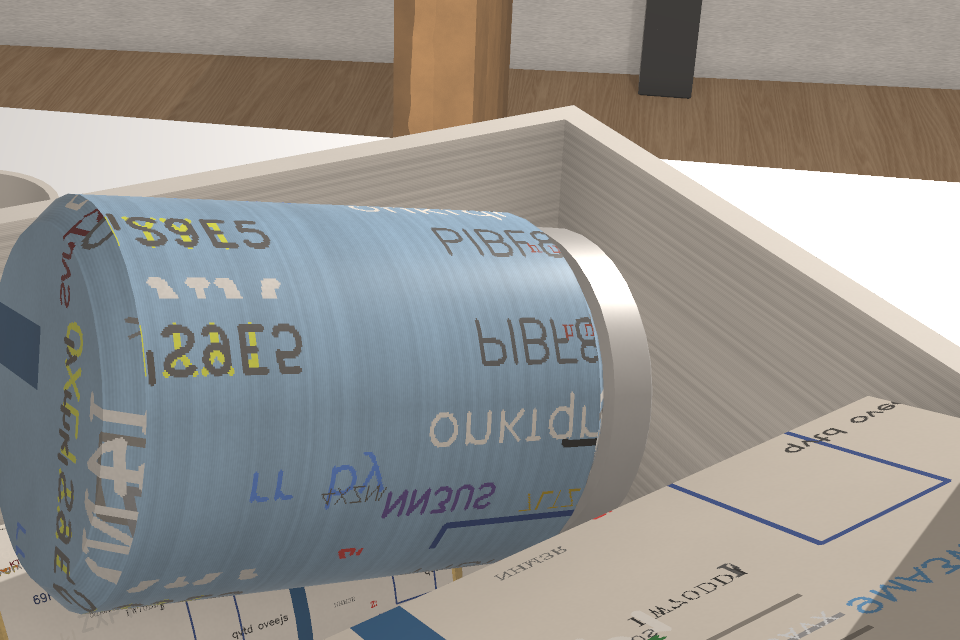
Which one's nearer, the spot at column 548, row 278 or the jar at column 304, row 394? jar at column 304, row 394
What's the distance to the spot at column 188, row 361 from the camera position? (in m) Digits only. 0.271
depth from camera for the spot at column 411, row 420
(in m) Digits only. 0.298
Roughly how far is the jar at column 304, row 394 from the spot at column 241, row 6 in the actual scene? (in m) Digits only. 2.709
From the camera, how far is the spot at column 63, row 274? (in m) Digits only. 0.285
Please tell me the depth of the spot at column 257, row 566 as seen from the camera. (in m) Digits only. 0.295
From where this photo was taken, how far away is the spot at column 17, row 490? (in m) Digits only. 0.311
